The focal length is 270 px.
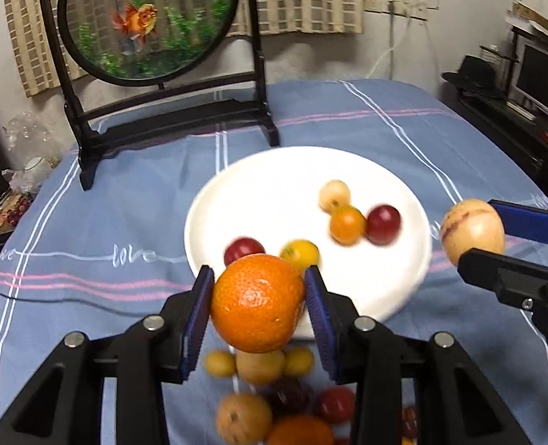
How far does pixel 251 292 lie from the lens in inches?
4.05

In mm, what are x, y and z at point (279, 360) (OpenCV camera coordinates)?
(5, 100, 180)

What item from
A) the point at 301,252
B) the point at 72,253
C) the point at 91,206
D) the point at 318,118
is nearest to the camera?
the point at 301,252

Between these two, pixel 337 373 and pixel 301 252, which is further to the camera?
pixel 301 252

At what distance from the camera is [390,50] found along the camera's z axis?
3.078 feet

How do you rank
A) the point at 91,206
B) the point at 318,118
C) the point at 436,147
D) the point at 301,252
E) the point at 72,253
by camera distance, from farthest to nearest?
the point at 318,118, the point at 436,147, the point at 91,206, the point at 72,253, the point at 301,252

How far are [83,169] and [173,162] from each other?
0.550 ft

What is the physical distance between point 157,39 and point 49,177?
0.340m

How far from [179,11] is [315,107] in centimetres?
31.4

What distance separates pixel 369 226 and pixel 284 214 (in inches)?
3.88

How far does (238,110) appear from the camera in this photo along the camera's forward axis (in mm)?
452

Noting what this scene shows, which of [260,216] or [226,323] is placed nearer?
[226,323]

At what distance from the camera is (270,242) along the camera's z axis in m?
0.289

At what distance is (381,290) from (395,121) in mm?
346

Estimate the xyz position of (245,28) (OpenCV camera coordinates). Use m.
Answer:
(-0.093, -0.693, 0.799)

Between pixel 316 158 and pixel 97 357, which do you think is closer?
pixel 97 357

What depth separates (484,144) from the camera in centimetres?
40.5

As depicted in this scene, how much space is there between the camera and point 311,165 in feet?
1.162

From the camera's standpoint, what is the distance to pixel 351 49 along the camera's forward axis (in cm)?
94.5

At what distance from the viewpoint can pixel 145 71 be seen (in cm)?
35.9

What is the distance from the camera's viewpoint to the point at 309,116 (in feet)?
1.577

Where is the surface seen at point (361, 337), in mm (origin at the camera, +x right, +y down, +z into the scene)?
(27, 35, 74)

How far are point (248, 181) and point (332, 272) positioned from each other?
6.07 inches
